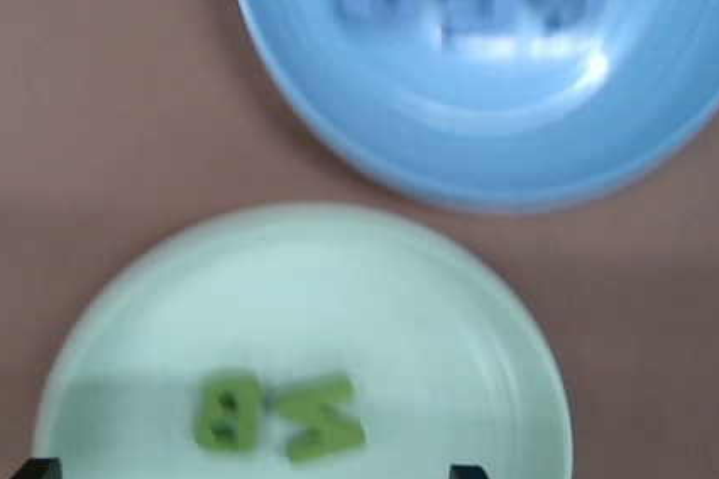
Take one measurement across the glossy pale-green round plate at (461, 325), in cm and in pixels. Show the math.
True size ≈ 18.6 cm
Edges: (38, 425), (570, 425)
Size in pixels = 570 - 38 = 532 px
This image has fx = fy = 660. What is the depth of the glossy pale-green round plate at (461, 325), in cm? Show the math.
Depth = focal length * true size / size in pixels = 660 * 18.6 / 532 = 23.1 cm
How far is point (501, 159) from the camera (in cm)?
22.5
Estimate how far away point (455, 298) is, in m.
0.23
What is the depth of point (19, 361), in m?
0.24
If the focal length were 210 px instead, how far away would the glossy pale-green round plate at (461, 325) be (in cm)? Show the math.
Depth = focal length * true size / size in pixels = 210 * 18.6 / 532 = 7.3 cm
